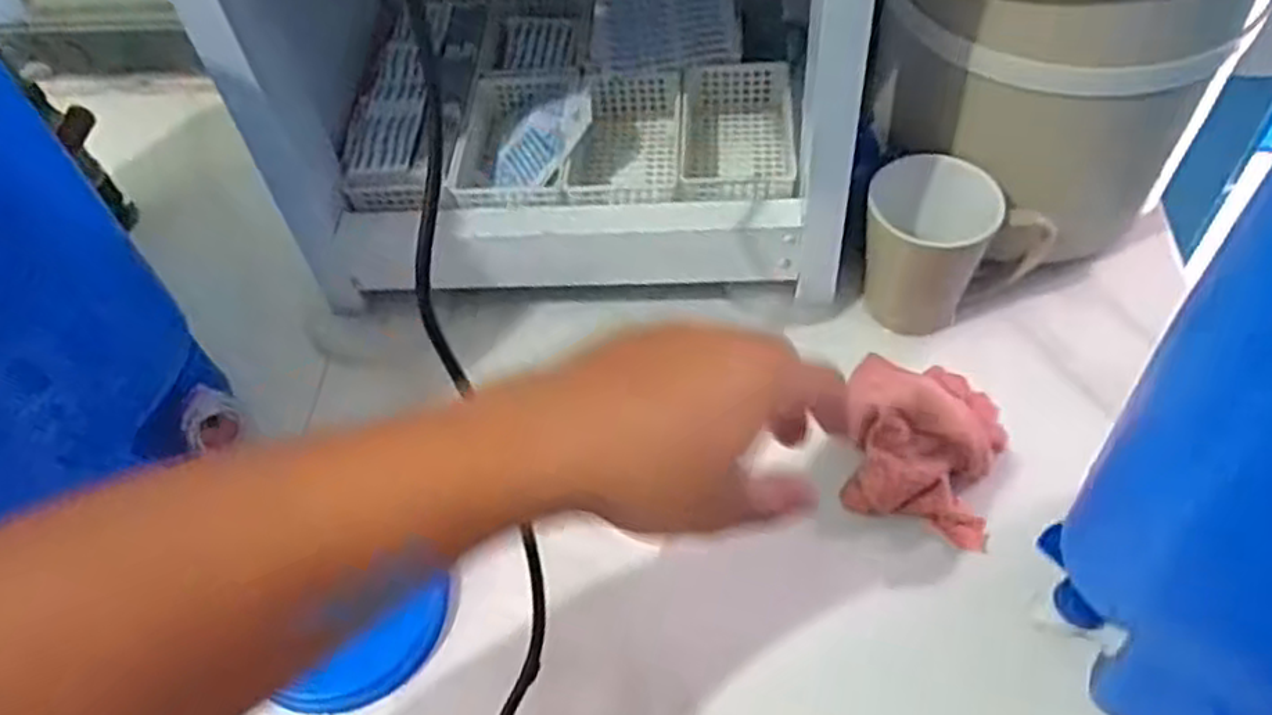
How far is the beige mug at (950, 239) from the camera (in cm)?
60.4
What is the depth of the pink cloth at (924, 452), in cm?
56.3
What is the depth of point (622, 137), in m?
0.64
